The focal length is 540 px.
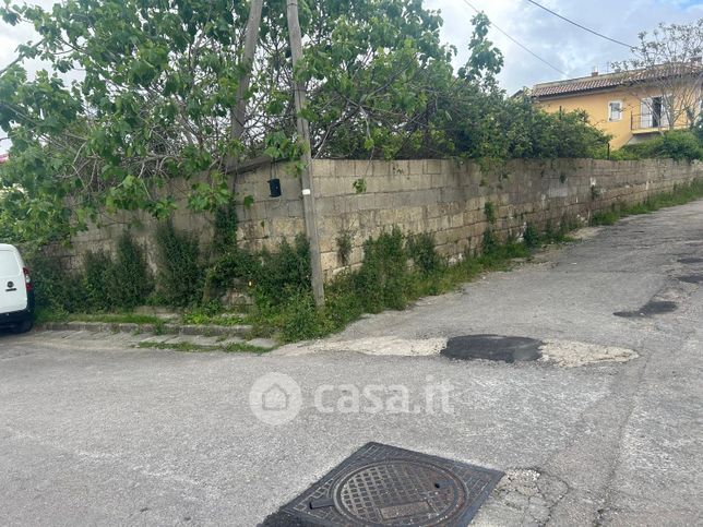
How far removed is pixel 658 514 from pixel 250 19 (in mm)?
7098

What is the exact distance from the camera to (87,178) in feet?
25.6

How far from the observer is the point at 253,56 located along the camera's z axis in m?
7.46

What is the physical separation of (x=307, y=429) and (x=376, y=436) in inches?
21.3

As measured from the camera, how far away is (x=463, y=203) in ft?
33.2

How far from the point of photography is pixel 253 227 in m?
7.55

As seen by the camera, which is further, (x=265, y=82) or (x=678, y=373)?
(x=265, y=82)

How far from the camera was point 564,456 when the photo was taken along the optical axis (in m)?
3.28

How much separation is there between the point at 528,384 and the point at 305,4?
19.3 feet

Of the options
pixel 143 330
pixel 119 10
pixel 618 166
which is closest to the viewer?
pixel 119 10

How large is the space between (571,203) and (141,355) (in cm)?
1131

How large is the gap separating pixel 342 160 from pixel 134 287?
4024mm

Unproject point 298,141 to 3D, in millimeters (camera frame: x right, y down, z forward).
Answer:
(-665, -1536, 6738)

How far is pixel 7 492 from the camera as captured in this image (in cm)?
339

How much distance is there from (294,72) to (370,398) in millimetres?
4228

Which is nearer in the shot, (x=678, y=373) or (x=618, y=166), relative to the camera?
(x=678, y=373)

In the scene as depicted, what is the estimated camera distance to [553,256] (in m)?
11.0

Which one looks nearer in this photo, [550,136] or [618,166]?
[550,136]

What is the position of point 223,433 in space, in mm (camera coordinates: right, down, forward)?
(-956, 1269, 3996)

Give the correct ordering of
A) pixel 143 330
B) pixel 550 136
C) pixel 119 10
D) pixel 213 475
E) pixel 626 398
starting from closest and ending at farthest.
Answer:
pixel 213 475 → pixel 626 398 → pixel 119 10 → pixel 143 330 → pixel 550 136

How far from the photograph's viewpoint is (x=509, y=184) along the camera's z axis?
1136 centimetres

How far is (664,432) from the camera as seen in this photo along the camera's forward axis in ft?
11.4

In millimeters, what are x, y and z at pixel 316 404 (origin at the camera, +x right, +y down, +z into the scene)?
(-292, 1160, 4418)
